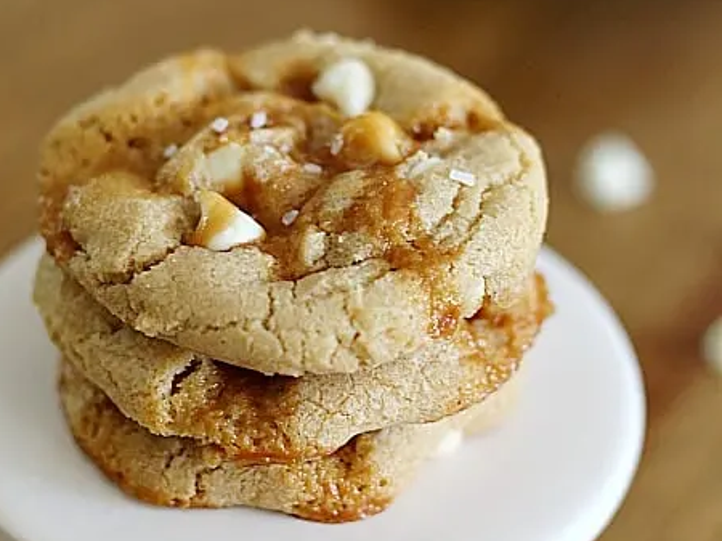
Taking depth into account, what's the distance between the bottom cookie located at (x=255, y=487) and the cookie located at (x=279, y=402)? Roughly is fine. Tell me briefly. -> Around 2 centimetres, point to point.
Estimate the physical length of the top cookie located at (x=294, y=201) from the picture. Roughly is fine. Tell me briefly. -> Around 8 centimetres long.
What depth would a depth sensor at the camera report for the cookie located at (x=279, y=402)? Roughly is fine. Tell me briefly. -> Close to 39 centimetres.
